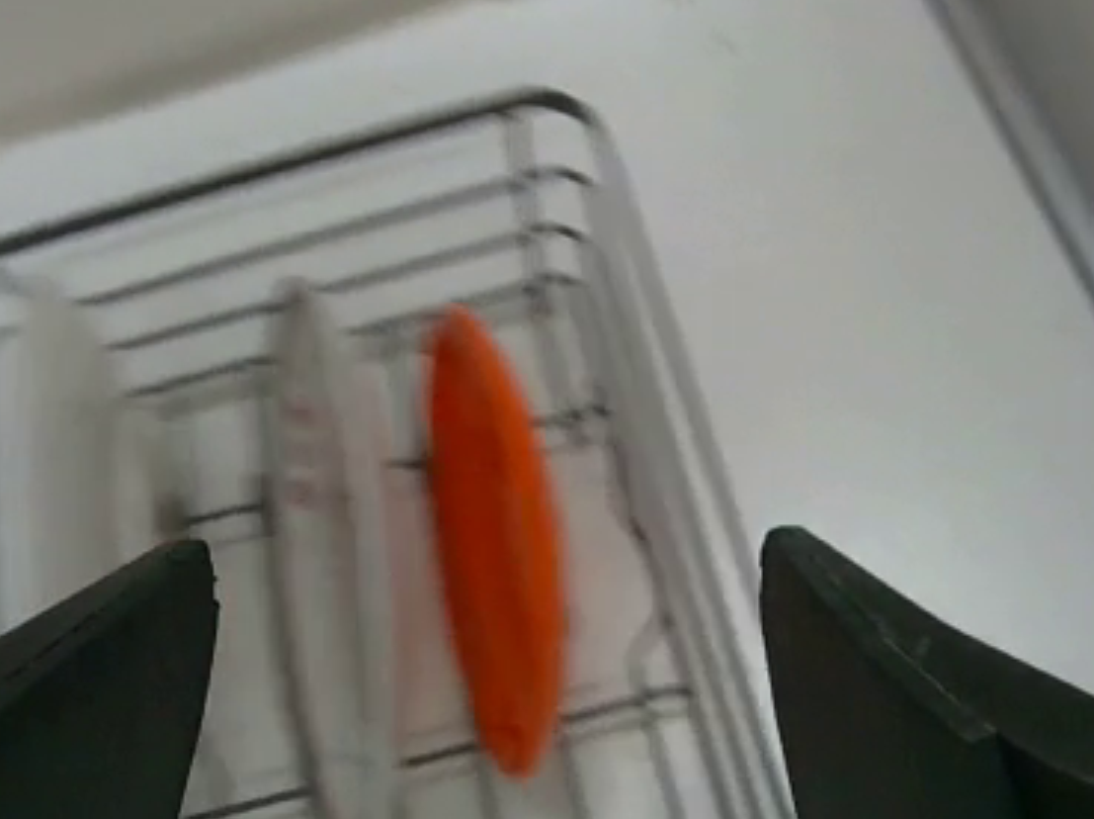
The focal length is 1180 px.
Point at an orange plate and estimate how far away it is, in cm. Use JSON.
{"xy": [484, 405], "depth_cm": 32.3}
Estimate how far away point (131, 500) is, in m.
0.315
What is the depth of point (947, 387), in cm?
45.4
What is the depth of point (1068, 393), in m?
0.446
